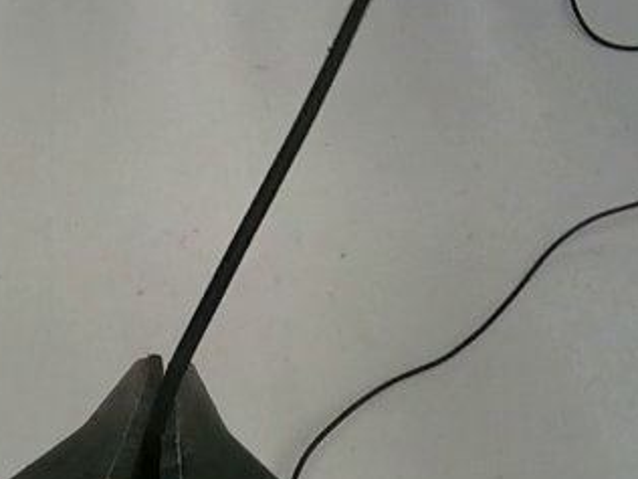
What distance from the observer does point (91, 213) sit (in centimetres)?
36.8

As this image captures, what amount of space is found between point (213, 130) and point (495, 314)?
0.535 feet

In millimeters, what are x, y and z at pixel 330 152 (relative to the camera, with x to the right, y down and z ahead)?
(4, -43, 407)

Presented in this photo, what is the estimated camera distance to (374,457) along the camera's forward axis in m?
0.333

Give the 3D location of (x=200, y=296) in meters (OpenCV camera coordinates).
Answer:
(-0.054, 0.026, 0.356)

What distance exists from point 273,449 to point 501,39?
0.266m

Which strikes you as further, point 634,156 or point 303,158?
point 634,156

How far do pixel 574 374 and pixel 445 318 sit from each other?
61 millimetres

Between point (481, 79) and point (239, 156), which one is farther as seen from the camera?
point (481, 79)

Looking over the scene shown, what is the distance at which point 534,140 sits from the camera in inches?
16.90

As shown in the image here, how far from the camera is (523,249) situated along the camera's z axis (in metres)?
0.395

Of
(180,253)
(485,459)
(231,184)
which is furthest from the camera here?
(231,184)

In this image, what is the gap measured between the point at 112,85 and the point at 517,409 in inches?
9.92

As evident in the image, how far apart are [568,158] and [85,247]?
0.246m

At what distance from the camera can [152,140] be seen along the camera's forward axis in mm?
394

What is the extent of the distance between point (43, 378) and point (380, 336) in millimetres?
150

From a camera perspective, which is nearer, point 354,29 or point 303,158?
point 303,158

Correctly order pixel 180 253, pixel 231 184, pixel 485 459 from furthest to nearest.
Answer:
pixel 231 184 → pixel 180 253 → pixel 485 459

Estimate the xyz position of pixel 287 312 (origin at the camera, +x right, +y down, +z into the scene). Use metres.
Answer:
(-0.015, 0.033, 0.359)

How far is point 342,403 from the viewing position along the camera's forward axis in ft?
1.122

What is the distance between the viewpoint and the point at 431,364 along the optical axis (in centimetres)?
35.7

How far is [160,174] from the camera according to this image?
1.261 ft

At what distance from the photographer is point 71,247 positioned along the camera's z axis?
14.07 inches
